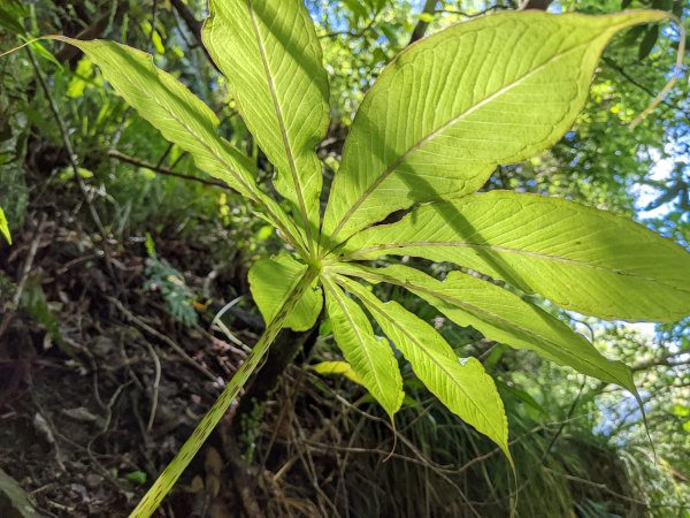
Would a ruler show the thin stick at [75, 165] as wider than 0.019 m?
A) Yes
B) No
B
